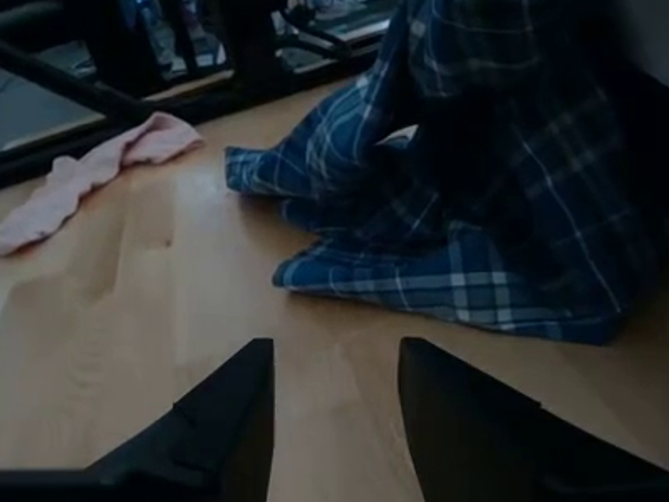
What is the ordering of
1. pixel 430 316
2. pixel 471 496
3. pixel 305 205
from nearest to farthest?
1. pixel 471 496
2. pixel 430 316
3. pixel 305 205

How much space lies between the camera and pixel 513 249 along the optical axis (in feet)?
0.895

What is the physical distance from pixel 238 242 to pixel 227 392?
29.8 centimetres

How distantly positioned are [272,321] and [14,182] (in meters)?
0.430

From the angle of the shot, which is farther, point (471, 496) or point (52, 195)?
point (52, 195)

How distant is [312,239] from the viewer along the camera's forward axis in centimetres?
35.2

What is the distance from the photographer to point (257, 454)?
79 millimetres

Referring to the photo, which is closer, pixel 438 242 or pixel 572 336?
pixel 572 336

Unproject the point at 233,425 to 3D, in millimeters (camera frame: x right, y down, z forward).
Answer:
(-13, 22, 67)

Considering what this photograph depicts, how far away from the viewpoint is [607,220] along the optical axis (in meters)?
0.247

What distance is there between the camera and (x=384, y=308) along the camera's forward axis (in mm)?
289

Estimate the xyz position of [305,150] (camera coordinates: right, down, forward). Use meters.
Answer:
(-0.017, -0.057, 0.309)

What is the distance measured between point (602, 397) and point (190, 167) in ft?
1.268

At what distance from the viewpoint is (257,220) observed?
389 mm

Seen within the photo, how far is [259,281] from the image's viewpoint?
330 millimetres

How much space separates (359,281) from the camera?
0.952ft

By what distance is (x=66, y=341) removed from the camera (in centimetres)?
31.7

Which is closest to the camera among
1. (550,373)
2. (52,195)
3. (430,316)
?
(550,373)

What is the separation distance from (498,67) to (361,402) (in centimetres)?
15.1

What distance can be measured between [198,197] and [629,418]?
0.335m

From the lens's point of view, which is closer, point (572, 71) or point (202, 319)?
point (572, 71)

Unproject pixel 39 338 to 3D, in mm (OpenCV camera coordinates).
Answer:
(-186, 55, 323)

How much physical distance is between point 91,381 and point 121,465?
0.845ft
